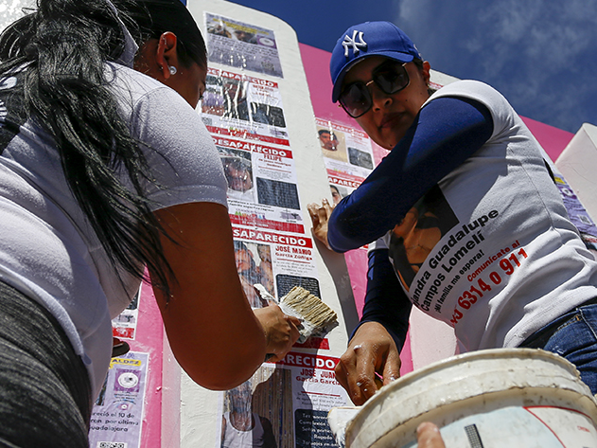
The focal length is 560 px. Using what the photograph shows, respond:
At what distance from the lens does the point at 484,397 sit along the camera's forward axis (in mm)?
521

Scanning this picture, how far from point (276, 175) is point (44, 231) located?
4.45 ft

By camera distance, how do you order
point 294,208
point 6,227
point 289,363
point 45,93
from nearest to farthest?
1. point 6,227
2. point 45,93
3. point 289,363
4. point 294,208

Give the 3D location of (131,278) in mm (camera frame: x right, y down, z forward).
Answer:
(-213, 74, 770)

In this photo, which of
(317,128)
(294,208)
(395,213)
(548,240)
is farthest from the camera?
(317,128)

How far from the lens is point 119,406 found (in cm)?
134

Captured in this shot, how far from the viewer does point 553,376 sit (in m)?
0.53

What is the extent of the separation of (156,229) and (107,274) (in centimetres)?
8

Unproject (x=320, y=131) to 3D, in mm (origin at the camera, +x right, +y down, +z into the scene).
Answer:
(105, -394, 2408)

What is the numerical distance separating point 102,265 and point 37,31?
0.39 m

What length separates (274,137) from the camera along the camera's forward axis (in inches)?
81.6

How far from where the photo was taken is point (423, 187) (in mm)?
985

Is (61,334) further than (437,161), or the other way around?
(437,161)

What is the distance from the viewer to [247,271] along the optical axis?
1615mm

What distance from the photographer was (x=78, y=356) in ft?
1.97

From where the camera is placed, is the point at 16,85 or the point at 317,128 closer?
the point at 16,85

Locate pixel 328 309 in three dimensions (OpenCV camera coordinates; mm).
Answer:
(86, 228, 1475)

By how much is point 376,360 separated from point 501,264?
0.97 feet

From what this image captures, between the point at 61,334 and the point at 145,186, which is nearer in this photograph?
the point at 61,334

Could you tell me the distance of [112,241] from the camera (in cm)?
66

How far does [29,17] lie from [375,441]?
84cm

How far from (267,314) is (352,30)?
2.23ft

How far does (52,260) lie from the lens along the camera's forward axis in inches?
23.4
